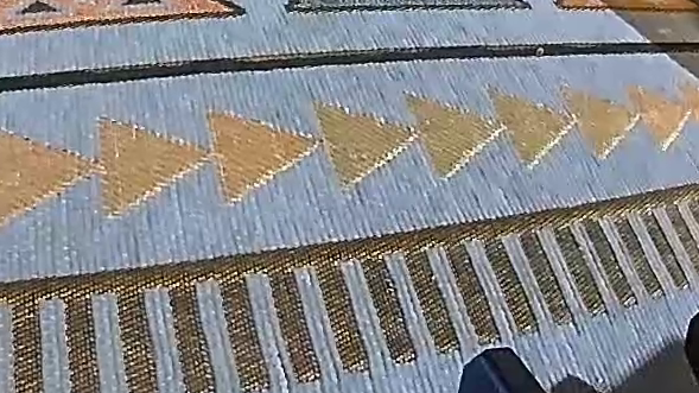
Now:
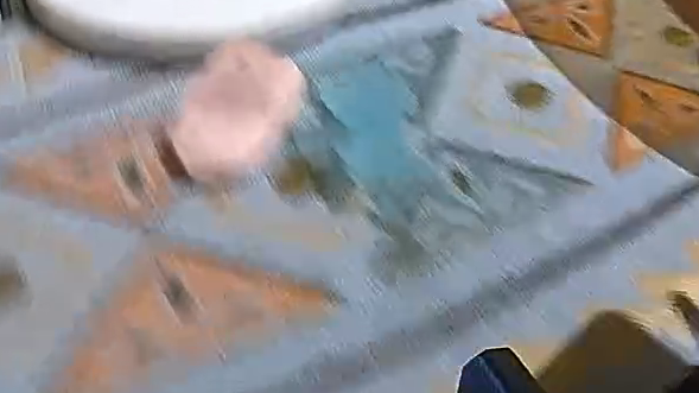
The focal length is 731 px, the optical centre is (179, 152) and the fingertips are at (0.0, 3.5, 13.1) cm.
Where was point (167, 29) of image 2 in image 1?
out of view
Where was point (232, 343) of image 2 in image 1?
[123, 18]
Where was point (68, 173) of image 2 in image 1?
out of view
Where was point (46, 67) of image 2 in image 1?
out of view
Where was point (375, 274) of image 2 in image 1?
[282, 4]
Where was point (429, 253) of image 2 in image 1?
[342, 4]
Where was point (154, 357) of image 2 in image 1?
[47, 15]
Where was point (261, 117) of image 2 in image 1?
out of view
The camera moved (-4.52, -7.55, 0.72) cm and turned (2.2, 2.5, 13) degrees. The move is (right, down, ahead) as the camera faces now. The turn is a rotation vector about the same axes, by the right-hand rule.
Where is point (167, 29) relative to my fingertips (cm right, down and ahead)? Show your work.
In image 1: out of view, so can't triangulate
Estimated depth ≈ 26.3 cm
Right of the camera = (x − centre x) × depth / focal length = (167 − 179) × 26.3 / 731 = -0.4 cm
Down from the camera = (y − centre y) × depth / focal length = (29 − 152) × 26.3 / 731 = -4.4 cm
Offset = (right, down, depth) − fingertips = (-0.4, -4.4, 26.3) − (0.0, 3.5, 13.1) = (-0.4, -7.9, 13.2) cm
Is that point where the fingertips would close? no
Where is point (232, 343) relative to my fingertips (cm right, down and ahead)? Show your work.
In image 1: (123, 18)
Lens distortion: small
Corrected for the turn = (123, 18) rotated by (-2.2, -2.5, -13) degrees = (66, 66)
Parallax in y = 66 − 343 = -277 px
Pixels from centre = 66 − 152 = -86 px
Depth = (focal length × move down − pixels from centre × move ahead) / parallax = (731 × (-7.55) − (-86) × 0.72) / (-277) = (-5519.05 − (-61.92)) / (-277) = -5457.13 / (-277) = 19.7 cm
Right of the camera ≈ 1.5 cm
Down from the camera ≈ 5.3 cm
Offset = (right, down, depth) − fingertips = (1.5, 5.3, 19.7) − (0.0, 3.5, 13.1) = (1.5, 1.8, 6.6) cm
Is that point where the fingertips would close? no
